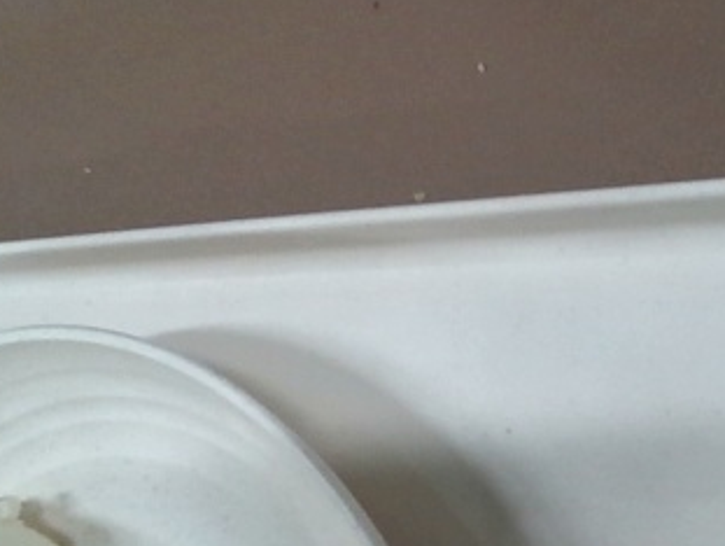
- Camera-to-plate at (x=185, y=500) range (centimetres)? Tell me briefly.
- Its depth is about 18.9 centimeters.
- Say the depth of point (x=171, y=456). [centimetres] Tell me briefly.
- It's 19.1 centimeters away.
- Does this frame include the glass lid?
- no
